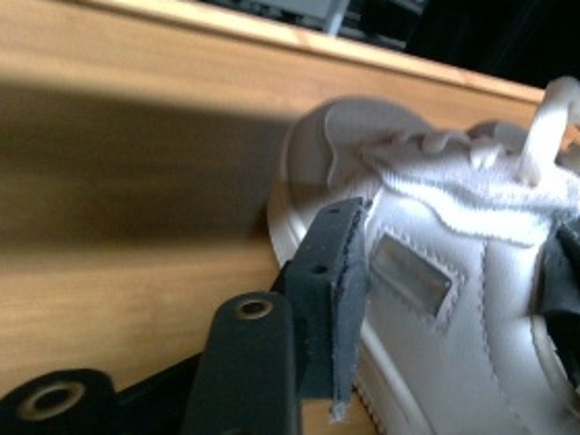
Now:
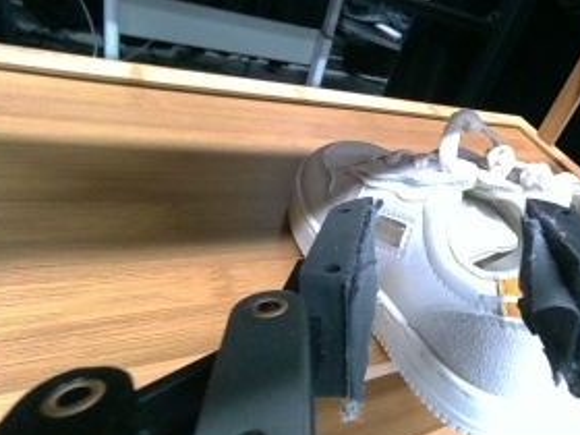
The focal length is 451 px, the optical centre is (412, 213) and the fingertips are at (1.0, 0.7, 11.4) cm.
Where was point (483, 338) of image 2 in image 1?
out of view
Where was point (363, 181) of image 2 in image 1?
[382, 176]
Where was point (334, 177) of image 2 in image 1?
[337, 159]
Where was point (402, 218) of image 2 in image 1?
[445, 264]
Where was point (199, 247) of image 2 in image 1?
[121, 253]
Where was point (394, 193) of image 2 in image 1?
[432, 211]
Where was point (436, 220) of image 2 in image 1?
[505, 282]
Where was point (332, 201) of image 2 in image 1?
[328, 198]
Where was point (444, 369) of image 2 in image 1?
out of view
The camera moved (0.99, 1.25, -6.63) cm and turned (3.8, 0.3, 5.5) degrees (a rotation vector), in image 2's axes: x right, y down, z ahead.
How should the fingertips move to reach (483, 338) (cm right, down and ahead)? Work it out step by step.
In image 1: out of view, so can't triangulate
Estimated depth ≈ 13.6 cm
Right of the camera = (x - centre x) × depth / focal length = (483 - 412) × 13.6 / 451 = 2.1 cm
Down from the camera = (y - centre y) × depth / focal length = (338 - 213) × 13.6 / 451 = 3.8 cm
Offset = (right, down, depth) - fingertips = (2.1, 3.8, 13.6) - (1.0, 0.7, 11.4) = (1.1, 3.1, 2.2) cm
Is that point where the fingertips would close? no
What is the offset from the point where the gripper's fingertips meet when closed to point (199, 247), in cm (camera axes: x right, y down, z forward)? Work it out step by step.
In image 1: (121, 253)
Lens distortion: small
Corrected for the turn = (121, 253) rotated by (-3.8, -0.3, -5.5) degrees = (121, 312)
Shift in x = 121 - 199 = -78 px
Pixels from centre = 121 - 412 = -291 px
Depth = (focal length × move right - pixels from centre × move ahead) / shift = (451 × 0.99 - (-291) × (-6.63)) / (-78) = (446.49 - 1929.33) / (-78) = -1482.84 / (-78) = 19.0 cm
Right of the camera = (x - centre x) × depth / focal length = (199 - 412) × 19.0 / 451 = -9.0 cm
Down from the camera = (y - centre y) × depth / focal length = (247 - 213) × 19.0 / 451 = 1.4 cm
Offset = (right, down, depth) - fingertips = (-9.0, 1.4, 19.0) - (1.0, 0.7, 11.4) = (-10.0, 0.7, 7.6) cm
Is that point where the fingertips would close? no
